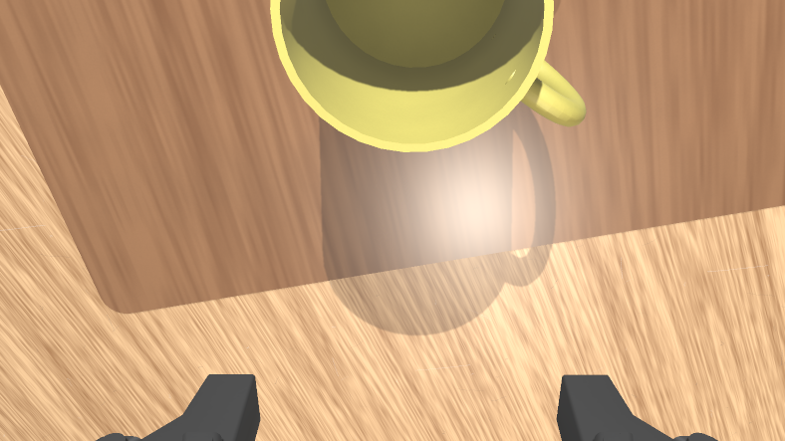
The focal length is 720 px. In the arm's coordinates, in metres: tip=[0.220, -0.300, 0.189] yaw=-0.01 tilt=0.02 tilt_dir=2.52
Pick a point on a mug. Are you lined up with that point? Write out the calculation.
Mug: pixel (421, 67)
Where the gripper would land: (416, 90)
Error right in the image ≈ 0.003 m
Error up in the image ≈ 0.012 m
Image right, in the arm's axes = (cos(yaw), sin(yaw)) = (cos(-0.01), sin(-0.01)) = (1.000, -0.010)
Image up, in the arm's axes = (-sin(yaw), cos(yaw)) = (0.010, 1.000)
Move = error right × image right + error up × image up = 0.003 × (1.000, -0.010) + 0.012 × (0.010, 1.000) = (0.003, 0.012) m
Goal = tip + move = (0.220, -0.300) + (0.003, 0.012) = (0.223, -0.288) m
Length of the move = √(0.003² + 0.012²) = 0.012 m
Lined up (within 0.02 m)? 0.012 < 0.02, so yes
